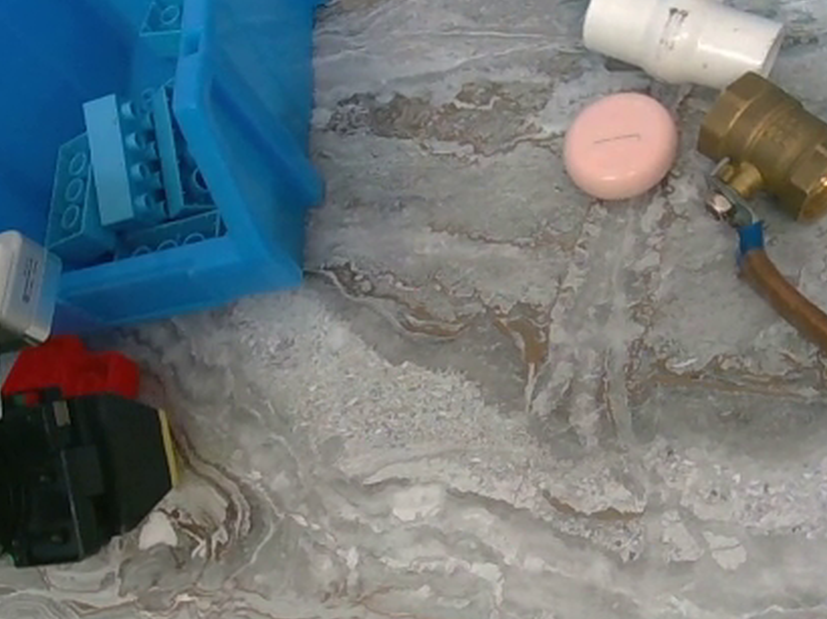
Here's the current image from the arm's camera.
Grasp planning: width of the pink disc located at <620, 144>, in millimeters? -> About 48 millimeters.
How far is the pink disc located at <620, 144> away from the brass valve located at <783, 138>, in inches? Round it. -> About 3 inches.
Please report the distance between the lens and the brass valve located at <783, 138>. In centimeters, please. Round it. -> About 30 centimeters.
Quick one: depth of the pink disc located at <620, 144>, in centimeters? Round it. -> About 34 centimeters.
